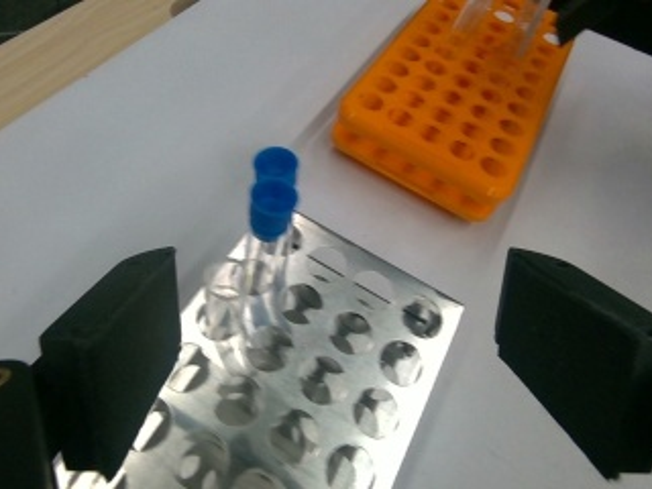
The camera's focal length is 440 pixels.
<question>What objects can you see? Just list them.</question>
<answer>Metal rack, orange rack, clear tubes, blue caps, gripper fingers</answer>
<question>Checking: how far is the uncapped tube seen at <229, 306> from my camera right now? [cm] A rough figure will do. Reply in plain English.</question>
<answer>About 18 centimeters from the camera.</answer>
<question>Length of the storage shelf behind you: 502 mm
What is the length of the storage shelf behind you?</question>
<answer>The storage shelf behind me is 502 mm long.</answer>
<question>Estimate how far from the lens the spot at pixel <626, 159> is. [cm] A rough figure will do. Reply in plain English.</question>
<answer>Somewhere near 39 centimeters.</answer>
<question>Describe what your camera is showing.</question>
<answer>My gripper is open above a shiny metal rack holding clear tubes, some with blue caps, while an orange rack with more clear tubes sits farther back on a white surface.</answer>
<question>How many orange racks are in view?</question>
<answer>One orange rack</answer>
<question>How far away does the spot at pixel <559, 449> sit from the point where this was shot? [cm] A rough figure will do. Reply in plain English.</question>
<answer>Its depth is about 25 centimeters.</answer>
